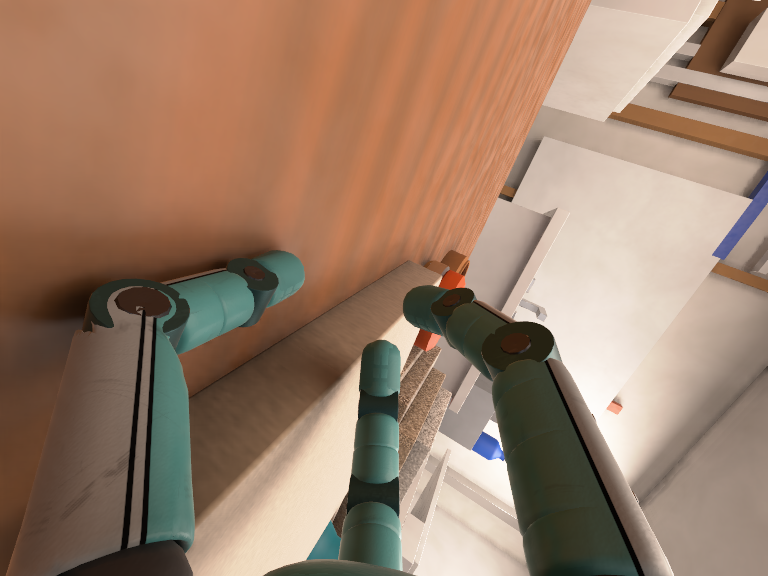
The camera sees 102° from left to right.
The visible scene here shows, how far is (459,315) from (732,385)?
3.063 m

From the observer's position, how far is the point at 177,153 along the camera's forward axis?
0.078m

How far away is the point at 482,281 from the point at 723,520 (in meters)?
2.044

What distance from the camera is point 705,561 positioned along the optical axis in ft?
5.804

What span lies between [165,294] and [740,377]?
123.39 inches

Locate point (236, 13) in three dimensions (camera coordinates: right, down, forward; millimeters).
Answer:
(-36, -66, 76)

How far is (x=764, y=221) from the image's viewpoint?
1.863 metres

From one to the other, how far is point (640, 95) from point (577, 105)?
0.928 metres

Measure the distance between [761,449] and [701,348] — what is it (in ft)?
1.970

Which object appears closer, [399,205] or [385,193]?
[385,193]

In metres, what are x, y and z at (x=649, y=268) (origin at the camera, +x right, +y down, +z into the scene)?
(1.726, -0.127, 2.034)

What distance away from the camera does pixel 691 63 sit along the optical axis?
70.64 inches

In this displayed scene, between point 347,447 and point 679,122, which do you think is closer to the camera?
point 347,447

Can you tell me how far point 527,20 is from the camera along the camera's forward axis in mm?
316

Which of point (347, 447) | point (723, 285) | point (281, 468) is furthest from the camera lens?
point (723, 285)

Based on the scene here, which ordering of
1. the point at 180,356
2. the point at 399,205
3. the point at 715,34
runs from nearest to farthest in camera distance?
1. the point at 180,356
2. the point at 399,205
3. the point at 715,34

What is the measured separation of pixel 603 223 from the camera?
208.4cm

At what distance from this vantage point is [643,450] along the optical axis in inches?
91.69

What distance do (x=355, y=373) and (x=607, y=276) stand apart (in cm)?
249.2

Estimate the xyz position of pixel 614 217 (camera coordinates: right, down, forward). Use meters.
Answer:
(1.514, -0.463, 2.056)

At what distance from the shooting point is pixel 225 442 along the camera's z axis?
0.363 feet

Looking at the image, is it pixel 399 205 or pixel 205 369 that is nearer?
pixel 205 369

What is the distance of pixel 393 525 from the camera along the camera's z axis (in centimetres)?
10.3
